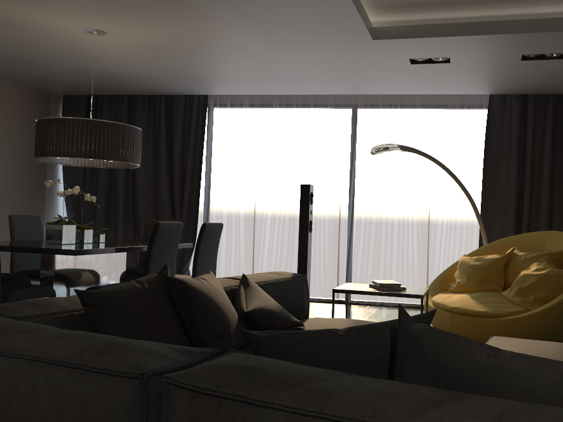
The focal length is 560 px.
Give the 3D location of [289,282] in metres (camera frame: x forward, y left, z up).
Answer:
(3.41, -0.05, -0.44)

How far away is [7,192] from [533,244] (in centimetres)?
577

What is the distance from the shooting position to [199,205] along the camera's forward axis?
742 cm

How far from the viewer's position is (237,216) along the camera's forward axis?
23.9ft

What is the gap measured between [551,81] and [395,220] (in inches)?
92.9

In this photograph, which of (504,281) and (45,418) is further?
(504,281)

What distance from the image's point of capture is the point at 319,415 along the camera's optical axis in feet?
3.26

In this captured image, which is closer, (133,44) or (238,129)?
(133,44)

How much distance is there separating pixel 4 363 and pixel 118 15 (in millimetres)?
3523

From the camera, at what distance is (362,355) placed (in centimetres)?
131

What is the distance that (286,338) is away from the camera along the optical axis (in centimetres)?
137

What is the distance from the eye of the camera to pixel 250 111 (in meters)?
7.27

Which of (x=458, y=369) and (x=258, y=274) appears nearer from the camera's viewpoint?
(x=458, y=369)

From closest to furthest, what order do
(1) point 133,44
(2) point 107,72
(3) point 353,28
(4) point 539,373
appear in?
1. (4) point 539,373
2. (3) point 353,28
3. (1) point 133,44
4. (2) point 107,72

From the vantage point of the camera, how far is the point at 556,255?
14.6ft

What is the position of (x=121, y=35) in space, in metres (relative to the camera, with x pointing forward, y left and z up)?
(4.82, 1.33, 1.47)

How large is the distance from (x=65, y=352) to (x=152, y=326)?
0.77 m

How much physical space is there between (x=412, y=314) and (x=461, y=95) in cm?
271

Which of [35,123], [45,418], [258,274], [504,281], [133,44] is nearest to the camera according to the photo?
[45,418]

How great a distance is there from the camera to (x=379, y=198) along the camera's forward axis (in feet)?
22.5

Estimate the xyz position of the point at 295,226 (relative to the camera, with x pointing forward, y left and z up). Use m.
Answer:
(7.07, -0.18, -0.19)

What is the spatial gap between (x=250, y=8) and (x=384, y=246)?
12.2 feet

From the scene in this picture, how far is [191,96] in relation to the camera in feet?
23.9
